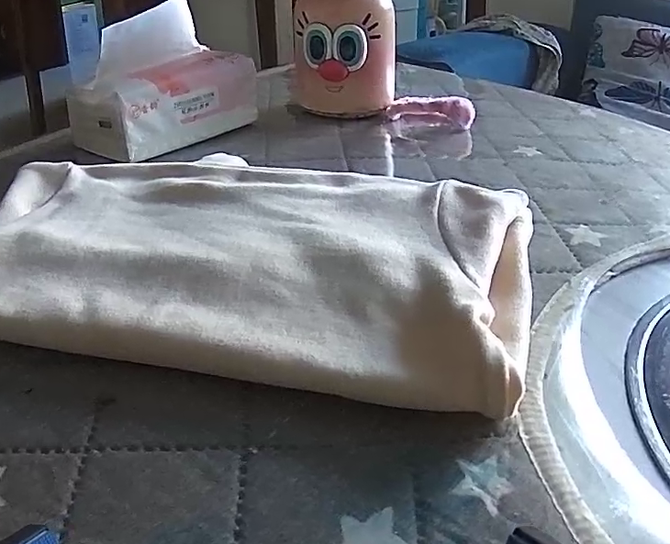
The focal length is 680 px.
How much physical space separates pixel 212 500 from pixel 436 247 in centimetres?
14.6

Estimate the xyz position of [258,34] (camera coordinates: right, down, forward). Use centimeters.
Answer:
(-30.7, -101.7, 277.2)

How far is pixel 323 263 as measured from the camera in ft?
0.91

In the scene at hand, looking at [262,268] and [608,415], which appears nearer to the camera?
[608,415]

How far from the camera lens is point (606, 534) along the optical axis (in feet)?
0.60

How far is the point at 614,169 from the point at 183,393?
35.6 centimetres

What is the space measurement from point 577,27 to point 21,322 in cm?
185.7

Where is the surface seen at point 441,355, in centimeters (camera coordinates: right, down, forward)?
(3.6, 2.8, 23.0)

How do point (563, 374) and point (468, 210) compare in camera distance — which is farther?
point (468, 210)

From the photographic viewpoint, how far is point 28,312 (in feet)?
0.84

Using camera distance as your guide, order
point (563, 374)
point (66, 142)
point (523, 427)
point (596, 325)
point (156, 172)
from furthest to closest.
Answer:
point (66, 142) > point (156, 172) > point (596, 325) > point (563, 374) > point (523, 427)

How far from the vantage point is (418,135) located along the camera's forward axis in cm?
50.3

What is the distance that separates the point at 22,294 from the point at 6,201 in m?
0.10

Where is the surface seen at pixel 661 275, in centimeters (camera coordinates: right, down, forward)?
(17.1, -0.3, 32.9)

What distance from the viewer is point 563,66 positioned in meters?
1.72

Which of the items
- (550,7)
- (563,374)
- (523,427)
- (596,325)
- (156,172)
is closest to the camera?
(523,427)

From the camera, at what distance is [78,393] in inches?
9.40

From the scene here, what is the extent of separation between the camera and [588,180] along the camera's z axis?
1.432 ft

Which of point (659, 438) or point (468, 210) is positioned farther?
point (468, 210)

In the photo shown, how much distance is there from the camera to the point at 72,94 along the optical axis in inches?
18.46

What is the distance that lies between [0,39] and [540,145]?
447.1cm

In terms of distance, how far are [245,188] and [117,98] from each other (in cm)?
15.4

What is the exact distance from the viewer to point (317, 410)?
0.23 metres
